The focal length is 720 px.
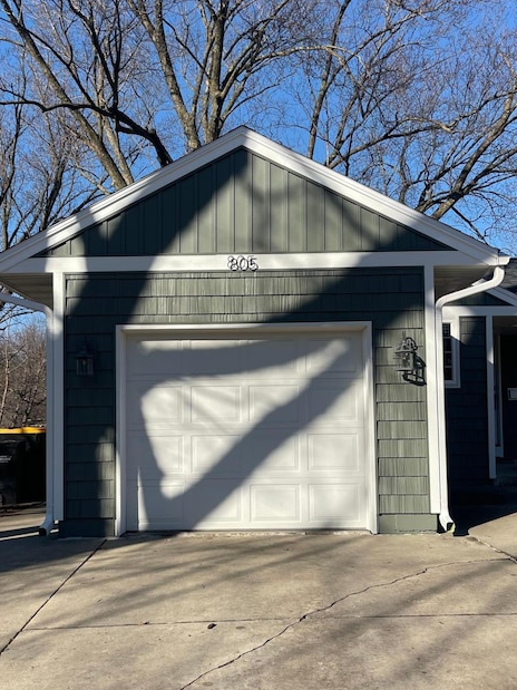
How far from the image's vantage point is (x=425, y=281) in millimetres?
7787

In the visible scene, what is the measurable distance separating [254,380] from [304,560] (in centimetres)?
215

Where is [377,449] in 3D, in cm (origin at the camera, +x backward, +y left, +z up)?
(-759, -125, -110)

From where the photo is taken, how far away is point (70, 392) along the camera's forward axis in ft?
25.2

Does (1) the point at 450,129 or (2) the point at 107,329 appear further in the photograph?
(1) the point at 450,129

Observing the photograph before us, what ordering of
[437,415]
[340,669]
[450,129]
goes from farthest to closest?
1. [450,129]
2. [437,415]
3. [340,669]

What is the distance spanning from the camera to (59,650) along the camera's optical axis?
4.40 m

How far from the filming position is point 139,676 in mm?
3944

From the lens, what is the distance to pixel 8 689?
12.6 ft

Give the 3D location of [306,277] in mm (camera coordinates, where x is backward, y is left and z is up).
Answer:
(-7824, -520, 726)

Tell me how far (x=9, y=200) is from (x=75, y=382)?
14.5 metres

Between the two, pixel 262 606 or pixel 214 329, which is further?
pixel 214 329

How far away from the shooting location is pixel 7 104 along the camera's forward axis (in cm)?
1457

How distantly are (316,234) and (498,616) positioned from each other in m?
4.38

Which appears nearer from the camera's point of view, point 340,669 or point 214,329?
point 340,669

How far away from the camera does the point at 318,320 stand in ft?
25.5

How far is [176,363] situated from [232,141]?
2.47 meters

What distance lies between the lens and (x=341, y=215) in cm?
783

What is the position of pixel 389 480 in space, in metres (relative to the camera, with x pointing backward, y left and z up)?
(-7.57, -1.38, -1.43)

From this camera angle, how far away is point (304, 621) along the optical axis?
4.76 metres

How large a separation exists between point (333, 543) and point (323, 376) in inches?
70.4

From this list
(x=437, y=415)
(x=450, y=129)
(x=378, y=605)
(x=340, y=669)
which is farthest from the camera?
(x=450, y=129)

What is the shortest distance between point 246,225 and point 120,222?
1.35 meters
